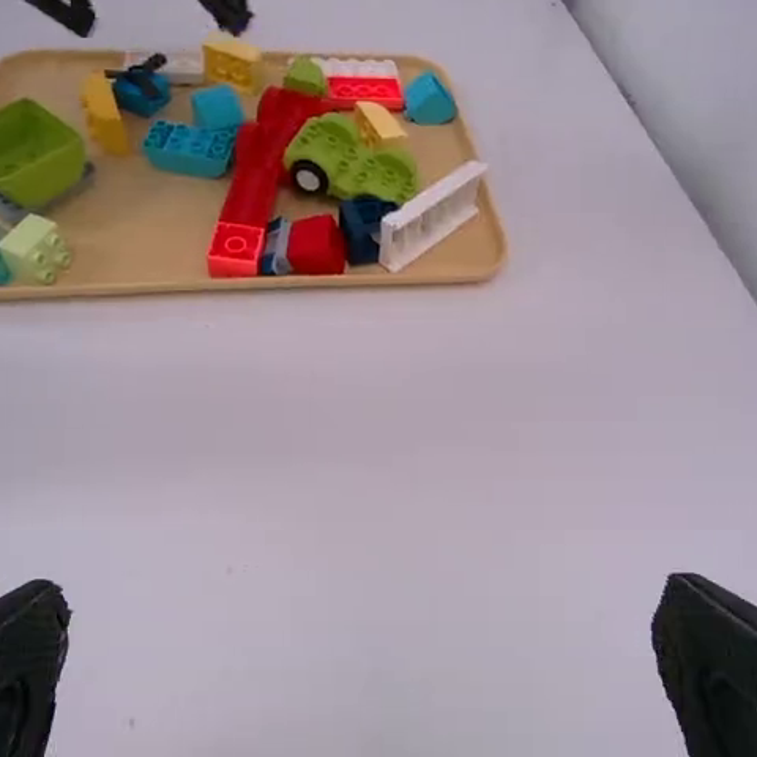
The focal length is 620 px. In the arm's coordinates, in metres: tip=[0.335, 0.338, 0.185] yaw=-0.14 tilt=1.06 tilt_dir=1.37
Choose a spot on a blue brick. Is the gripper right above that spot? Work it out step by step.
Blue brick: at (190, 149)
Going straight down, the gripper lands at: (313, 740)
Gap right in the picture: about -0.106 m
Gap up in the picture: about 0.371 m
Picture right, in the arm's axes = (cos(yaw), sin(yaw)) = (cos(-0.14), sin(-0.14)) = (0.990, -0.140)
Picture up, in the arm's axes = (-sin(yaw), cos(yaw)) = (0.140, 0.990)
Move = gap right * picture right + gap up * picture up = -0.106 * (0.990, -0.140) + 0.371 * (0.140, 0.990) = (-0.053, 0.382) m
New position = tip + move = (0.335, 0.338) + (-0.053, 0.382) = (0.282, 0.720) m
Distance to move = sqrt((-0.053)^2 + 0.382^2) = 0.386 m
Lined up (within 0.02 m)? 0.386 >= 0.02, so no
